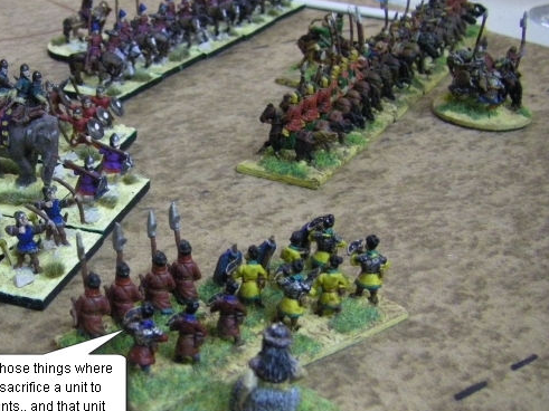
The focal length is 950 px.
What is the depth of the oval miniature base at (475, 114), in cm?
38.3
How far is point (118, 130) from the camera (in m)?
0.345
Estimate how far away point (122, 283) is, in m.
0.224
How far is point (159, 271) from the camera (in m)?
0.236
